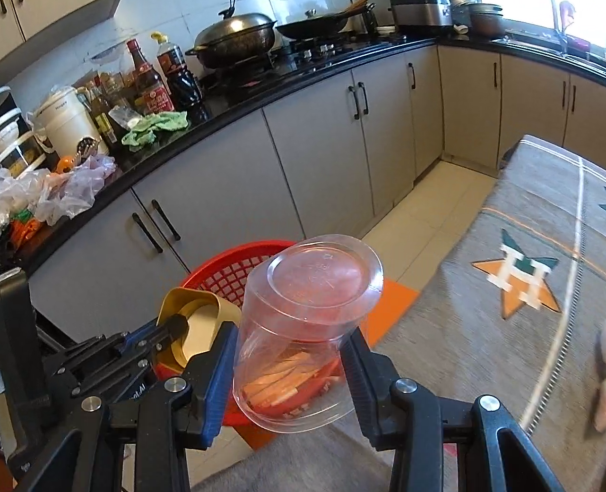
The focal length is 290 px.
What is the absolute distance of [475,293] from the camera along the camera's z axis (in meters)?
0.224

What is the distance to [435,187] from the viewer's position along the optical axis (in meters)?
1.469

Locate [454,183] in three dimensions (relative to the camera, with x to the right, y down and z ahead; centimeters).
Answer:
(85.5, -35.3, 145.4)

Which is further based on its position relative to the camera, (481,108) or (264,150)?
(481,108)

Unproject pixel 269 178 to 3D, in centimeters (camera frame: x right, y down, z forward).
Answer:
(-9.5, -19.6, 82.2)

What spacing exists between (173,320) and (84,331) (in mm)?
623

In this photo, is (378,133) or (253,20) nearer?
(253,20)

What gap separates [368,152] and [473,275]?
951 mm

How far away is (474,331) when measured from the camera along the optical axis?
0.200m

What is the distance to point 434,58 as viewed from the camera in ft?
3.800

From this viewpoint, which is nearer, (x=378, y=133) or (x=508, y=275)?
(x=508, y=275)

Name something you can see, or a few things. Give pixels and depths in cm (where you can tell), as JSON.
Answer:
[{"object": "basket", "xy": [227, 273], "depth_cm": 34.4}, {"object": "clear plastic container", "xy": [307, 320]}, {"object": "yellow cup", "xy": [198, 320], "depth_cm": 21.5}]

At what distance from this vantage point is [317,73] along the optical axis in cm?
77.0

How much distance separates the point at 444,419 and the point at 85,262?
2.370ft

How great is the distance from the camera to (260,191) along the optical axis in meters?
0.822

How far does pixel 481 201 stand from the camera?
1.320 meters

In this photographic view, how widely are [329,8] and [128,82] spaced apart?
1.220 metres

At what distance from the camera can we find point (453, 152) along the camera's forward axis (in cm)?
153.0
